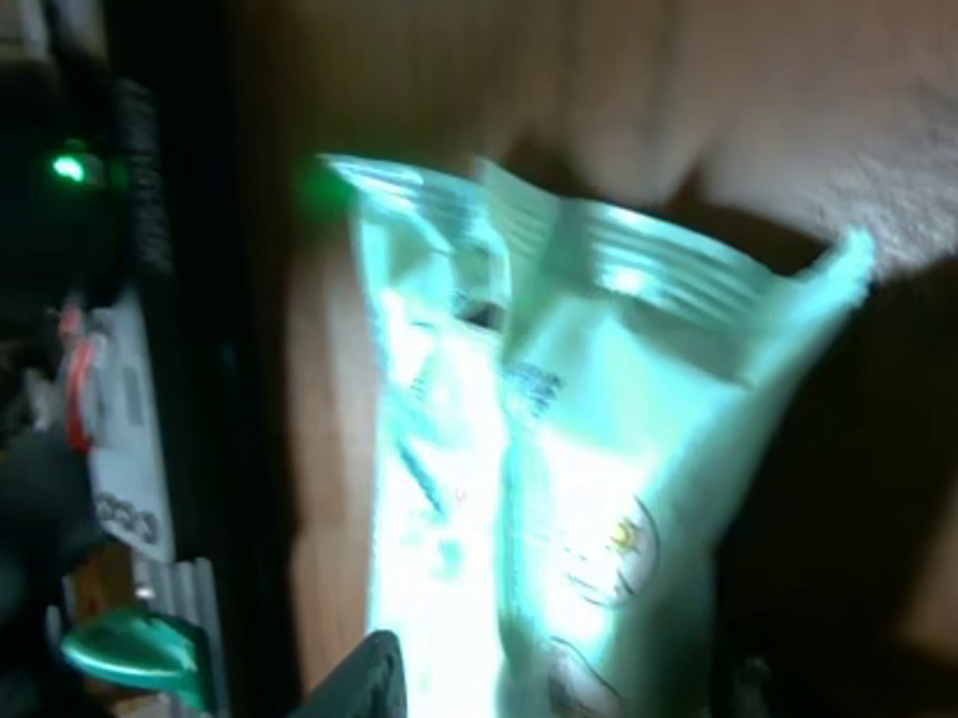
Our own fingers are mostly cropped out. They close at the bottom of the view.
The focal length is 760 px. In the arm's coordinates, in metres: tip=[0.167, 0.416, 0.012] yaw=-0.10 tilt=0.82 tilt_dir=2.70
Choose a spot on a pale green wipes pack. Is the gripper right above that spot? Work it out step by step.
Pale green wipes pack: at (598, 347)
Going straight down, the gripper lands at: (540, 691)
Offset right in the image ≈ 0.007 m
Offset up in the image ≈ 0.044 m
Image right, in the arm's axes = (cos(yaw), sin(yaw)) = (cos(-0.10), sin(-0.10)) = (0.995, -0.100)
Image up, in the arm's axes = (-sin(yaw), cos(yaw)) = (0.100, 0.995)
Move = offset right × image right + offset up × image up = 0.007 × (0.995, -0.100) + 0.044 × (0.100, 0.995) = (0.011, 0.043) m
New position = tip + move = (0.167, 0.416) + (0.011, 0.043) = (0.178, 0.459) m
Distance to move = √(0.011² + 0.043²) = 0.044 m
Lined up (within 0.02 m)? 0.044 ≥ 0.02, so no
